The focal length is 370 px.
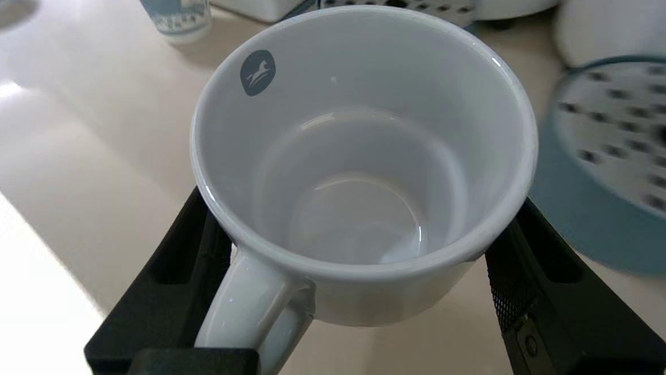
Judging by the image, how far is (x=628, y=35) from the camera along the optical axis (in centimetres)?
22.9

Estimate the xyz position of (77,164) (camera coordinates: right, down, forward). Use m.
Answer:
(-0.201, -0.018, 0.283)

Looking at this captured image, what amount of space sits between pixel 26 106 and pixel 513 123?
0.412 m

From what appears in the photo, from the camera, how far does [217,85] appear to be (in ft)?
0.302

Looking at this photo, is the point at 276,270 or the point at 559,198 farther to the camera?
the point at 559,198

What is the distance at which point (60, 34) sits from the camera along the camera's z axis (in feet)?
1.324

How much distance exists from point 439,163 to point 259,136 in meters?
0.058

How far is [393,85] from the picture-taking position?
11.7cm

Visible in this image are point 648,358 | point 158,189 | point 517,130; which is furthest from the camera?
point 158,189

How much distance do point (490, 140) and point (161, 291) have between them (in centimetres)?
8.6

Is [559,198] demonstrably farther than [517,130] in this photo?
Yes

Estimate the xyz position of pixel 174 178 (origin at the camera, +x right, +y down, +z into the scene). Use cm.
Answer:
(-11.6, -0.6, 26.6)

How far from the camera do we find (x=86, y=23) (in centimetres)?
41.5

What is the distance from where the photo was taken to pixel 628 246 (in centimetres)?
18.7

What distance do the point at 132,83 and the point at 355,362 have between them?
312 millimetres

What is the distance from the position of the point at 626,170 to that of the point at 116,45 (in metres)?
0.445

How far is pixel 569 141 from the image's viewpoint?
19.7 centimetres

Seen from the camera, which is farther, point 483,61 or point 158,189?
point 158,189

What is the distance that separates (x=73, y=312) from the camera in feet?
0.698

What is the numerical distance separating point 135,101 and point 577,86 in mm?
336

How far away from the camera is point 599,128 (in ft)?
0.658

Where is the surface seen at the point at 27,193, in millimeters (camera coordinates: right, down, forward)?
(-231, 4, 269)

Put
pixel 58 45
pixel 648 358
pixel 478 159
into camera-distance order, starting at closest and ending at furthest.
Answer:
pixel 648 358 < pixel 478 159 < pixel 58 45
